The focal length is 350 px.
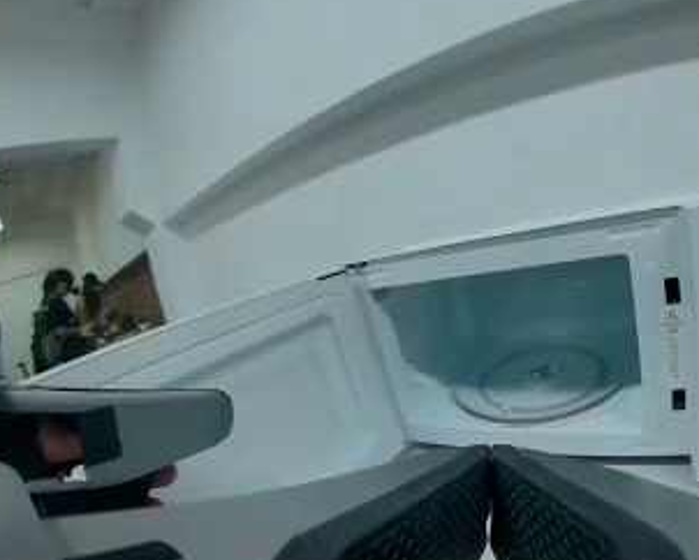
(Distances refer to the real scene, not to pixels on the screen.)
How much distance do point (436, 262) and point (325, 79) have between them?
1.06 m

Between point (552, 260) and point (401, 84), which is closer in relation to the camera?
point (552, 260)

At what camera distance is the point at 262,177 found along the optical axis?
5.785 feet

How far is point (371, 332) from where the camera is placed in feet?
1.37

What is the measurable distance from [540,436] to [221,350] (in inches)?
12.40

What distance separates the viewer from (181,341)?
0.972 ft

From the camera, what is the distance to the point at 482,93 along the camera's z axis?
921 mm

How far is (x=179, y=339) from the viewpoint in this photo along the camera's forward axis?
0.970 feet

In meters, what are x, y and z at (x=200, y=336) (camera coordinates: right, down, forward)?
(-0.125, 0.046, 0.306)

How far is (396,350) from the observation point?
437mm

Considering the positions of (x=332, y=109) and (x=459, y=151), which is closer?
(x=459, y=151)

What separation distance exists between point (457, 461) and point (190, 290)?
2.86 meters

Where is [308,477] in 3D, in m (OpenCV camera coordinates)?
(-0.053, 0.203, 0.358)

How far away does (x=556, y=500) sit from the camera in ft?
0.21

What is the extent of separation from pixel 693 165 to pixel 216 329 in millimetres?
1014

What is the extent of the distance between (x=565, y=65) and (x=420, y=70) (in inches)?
16.77

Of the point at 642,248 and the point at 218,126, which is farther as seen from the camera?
the point at 218,126

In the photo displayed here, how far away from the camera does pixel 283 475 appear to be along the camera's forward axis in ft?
1.12

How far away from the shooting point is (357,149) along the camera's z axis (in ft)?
4.30

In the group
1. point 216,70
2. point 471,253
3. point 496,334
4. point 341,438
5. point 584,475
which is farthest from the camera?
point 216,70

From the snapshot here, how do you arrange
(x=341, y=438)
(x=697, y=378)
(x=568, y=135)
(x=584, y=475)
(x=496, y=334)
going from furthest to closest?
(x=568, y=135) > (x=496, y=334) > (x=341, y=438) > (x=697, y=378) > (x=584, y=475)

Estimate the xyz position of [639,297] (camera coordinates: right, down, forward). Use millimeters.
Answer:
(223, 16, 210)

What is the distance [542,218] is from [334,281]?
75.9 centimetres
